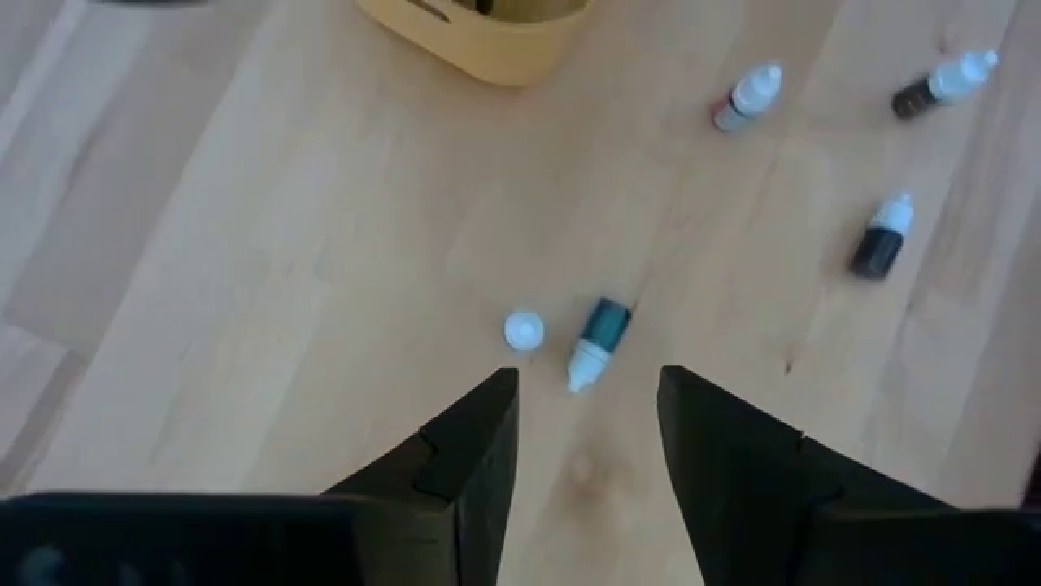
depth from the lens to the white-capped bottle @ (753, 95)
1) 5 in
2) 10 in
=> 2
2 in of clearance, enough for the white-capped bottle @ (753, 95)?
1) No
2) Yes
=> 2
